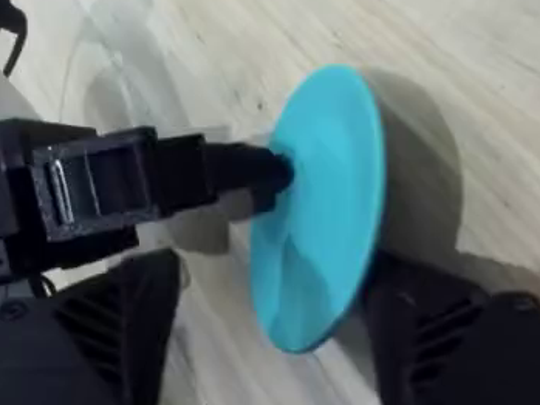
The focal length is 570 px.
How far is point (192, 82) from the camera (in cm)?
32.4
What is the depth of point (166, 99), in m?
0.346
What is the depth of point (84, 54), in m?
0.427
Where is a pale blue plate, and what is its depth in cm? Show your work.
Position in the image: (313, 238)
Endpoints: (289, 351), (349, 69)
Apparent size = sqrt((349 - 289)**2 + (351 - 69)**2) = 288 px
True size ~ 11.1 cm
Distance = focal length * true size / apparent size = 570 * 11.1 / 288 = 22.0 cm
